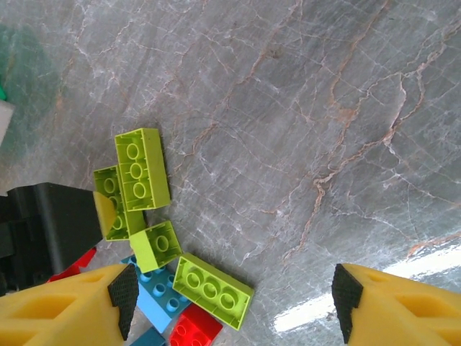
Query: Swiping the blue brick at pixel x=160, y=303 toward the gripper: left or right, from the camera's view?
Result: right
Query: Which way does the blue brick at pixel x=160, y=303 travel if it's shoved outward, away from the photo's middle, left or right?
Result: left
